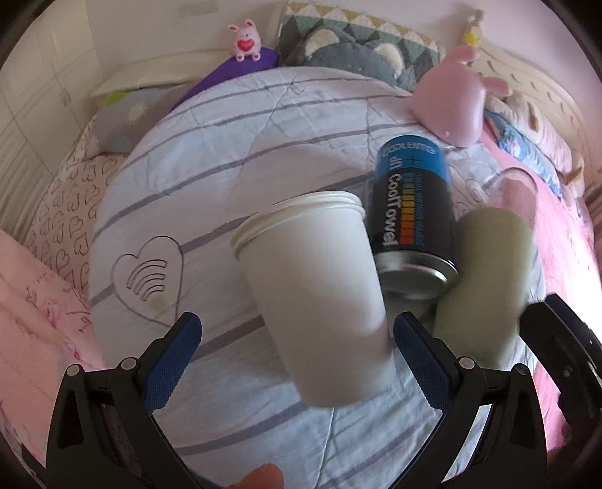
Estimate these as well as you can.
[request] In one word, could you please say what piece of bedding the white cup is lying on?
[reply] Quilt
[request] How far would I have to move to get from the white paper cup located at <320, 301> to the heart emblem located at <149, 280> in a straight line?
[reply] About 12.1 centimeters.
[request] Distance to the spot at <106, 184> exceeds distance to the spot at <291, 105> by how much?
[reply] Something like 42.7 centimeters.
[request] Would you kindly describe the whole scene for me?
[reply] A gripper with black fingers and dark blue pads is held over a bed. A white cup, a black and blue canister and a pale green container with a clear pinkish top lie on a white striped cover. Soft toys and pillows sit near the headboard, with pink bedding at the sides.
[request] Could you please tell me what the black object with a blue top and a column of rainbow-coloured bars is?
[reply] A CoolTowel canister
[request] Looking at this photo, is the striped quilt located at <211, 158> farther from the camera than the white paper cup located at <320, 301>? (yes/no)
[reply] Yes
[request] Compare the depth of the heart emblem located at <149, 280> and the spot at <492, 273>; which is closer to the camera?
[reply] The spot at <492, 273>, it seems.
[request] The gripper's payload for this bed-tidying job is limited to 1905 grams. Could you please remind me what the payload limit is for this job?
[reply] 1905 grams
